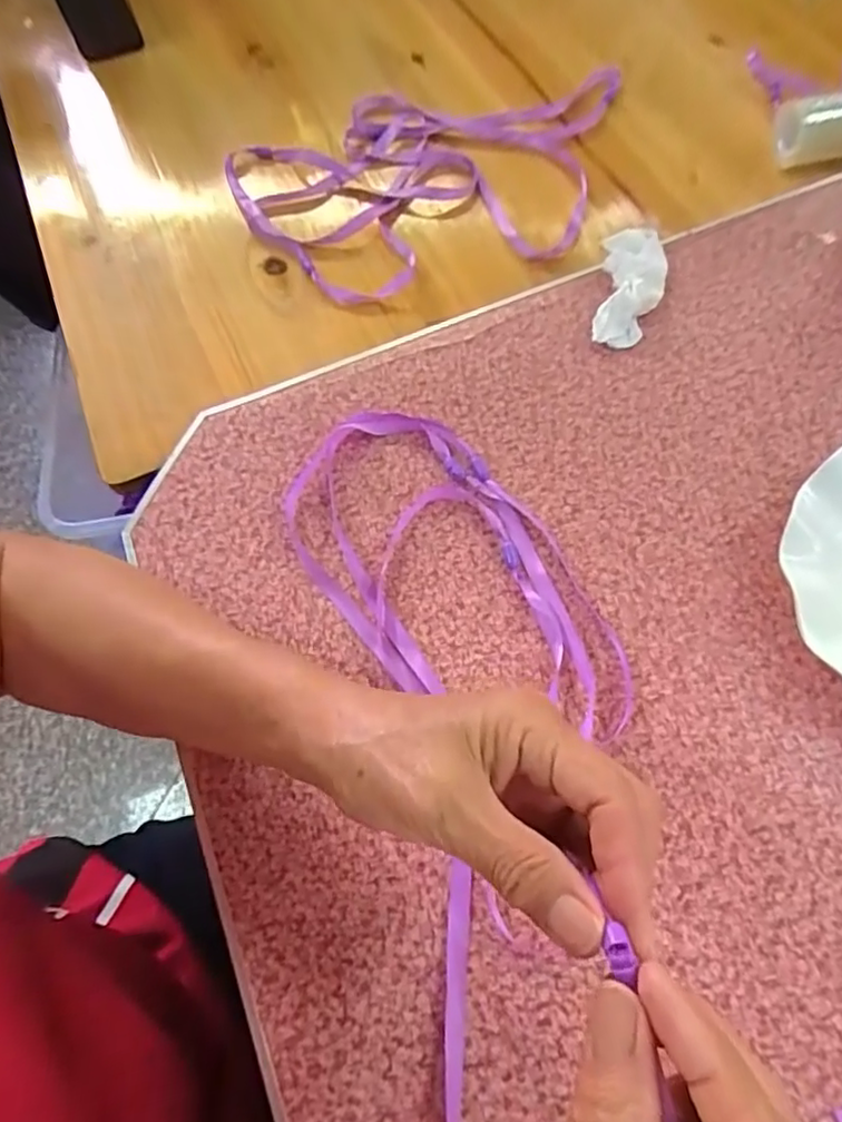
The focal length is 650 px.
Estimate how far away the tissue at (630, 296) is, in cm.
45.5
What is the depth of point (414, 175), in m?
0.549
